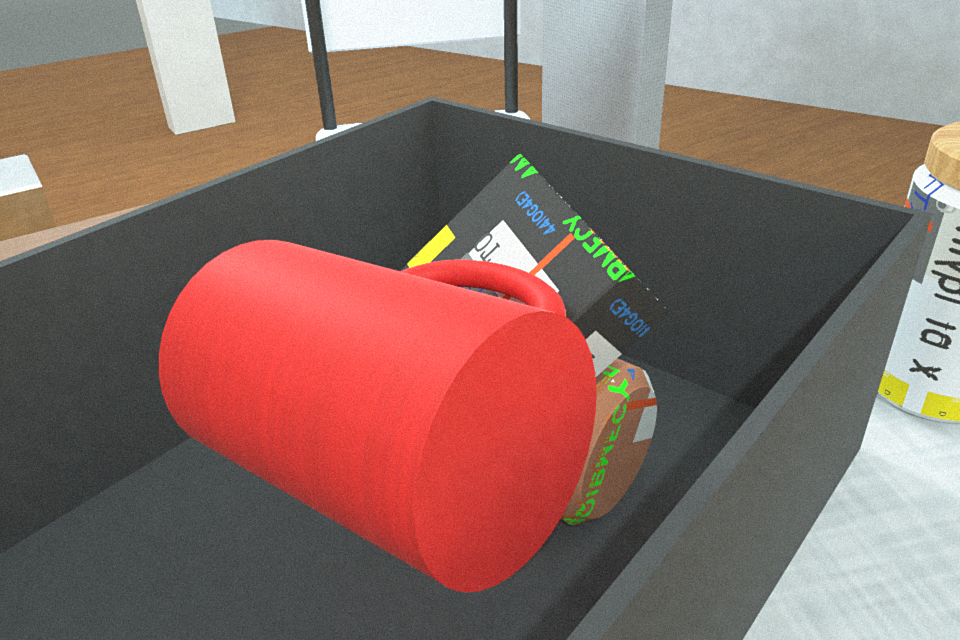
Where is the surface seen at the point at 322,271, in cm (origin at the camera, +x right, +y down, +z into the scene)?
(-4.5, -1.4, 22.5)

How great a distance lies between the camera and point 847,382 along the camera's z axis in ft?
0.907

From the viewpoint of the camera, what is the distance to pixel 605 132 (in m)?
1.933

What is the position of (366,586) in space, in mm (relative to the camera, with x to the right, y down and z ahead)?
(-44, 104, 306)

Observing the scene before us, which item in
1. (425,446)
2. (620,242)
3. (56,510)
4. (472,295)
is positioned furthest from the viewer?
(620,242)

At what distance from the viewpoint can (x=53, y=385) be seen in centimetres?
32.0

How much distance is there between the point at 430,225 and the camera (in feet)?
1.546

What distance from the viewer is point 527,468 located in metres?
0.205

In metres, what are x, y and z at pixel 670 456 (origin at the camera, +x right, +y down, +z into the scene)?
(0.087, 0.063, 0.361)

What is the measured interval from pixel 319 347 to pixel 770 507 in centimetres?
14.6

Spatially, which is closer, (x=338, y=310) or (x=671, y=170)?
(x=338, y=310)

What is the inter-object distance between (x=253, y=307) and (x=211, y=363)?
0.020m

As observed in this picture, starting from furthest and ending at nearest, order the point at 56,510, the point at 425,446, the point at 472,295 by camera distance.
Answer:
1. the point at 56,510
2. the point at 472,295
3. the point at 425,446

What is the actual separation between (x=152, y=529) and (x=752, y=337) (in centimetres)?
28.2

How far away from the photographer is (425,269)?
0.930 feet

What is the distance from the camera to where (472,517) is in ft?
0.627

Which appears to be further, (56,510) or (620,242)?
(620,242)

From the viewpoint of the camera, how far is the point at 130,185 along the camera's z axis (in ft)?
8.470

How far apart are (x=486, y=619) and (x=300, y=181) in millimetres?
220

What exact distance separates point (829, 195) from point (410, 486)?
23.0cm

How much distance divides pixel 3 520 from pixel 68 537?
0.026 m

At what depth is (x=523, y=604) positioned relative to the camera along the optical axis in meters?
0.297
